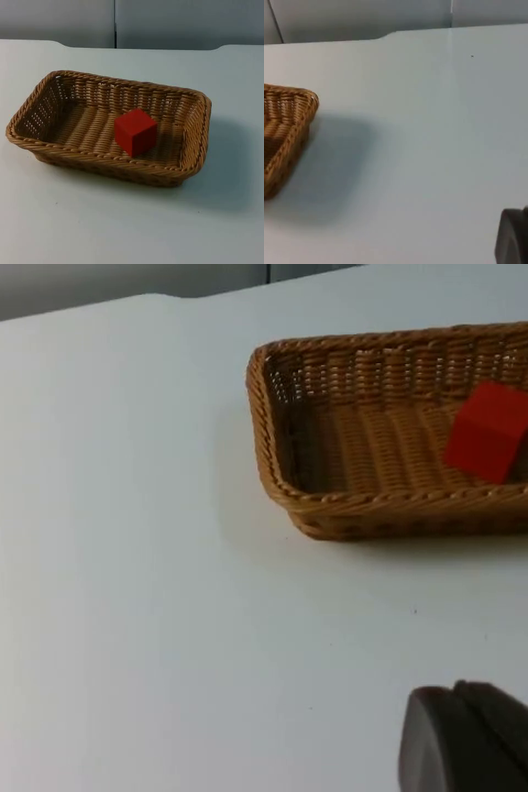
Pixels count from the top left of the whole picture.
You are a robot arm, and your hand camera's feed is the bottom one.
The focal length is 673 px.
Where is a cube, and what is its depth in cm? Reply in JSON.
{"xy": [492, 432], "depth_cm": 51.2}
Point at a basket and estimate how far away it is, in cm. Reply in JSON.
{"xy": [286, 484], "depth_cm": 47.5}
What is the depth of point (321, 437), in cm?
58.9
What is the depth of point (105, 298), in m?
0.815
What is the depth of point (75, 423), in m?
0.631
